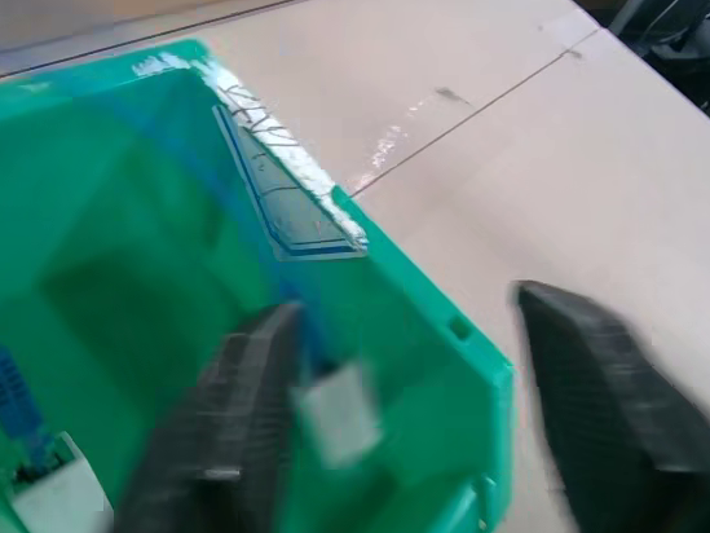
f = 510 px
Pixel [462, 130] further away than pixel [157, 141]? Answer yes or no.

yes

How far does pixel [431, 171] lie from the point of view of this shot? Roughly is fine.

33 centimeters

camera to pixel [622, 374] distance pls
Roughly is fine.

7 centimeters

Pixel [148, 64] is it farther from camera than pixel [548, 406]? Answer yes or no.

yes

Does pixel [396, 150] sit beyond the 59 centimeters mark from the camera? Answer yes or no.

no

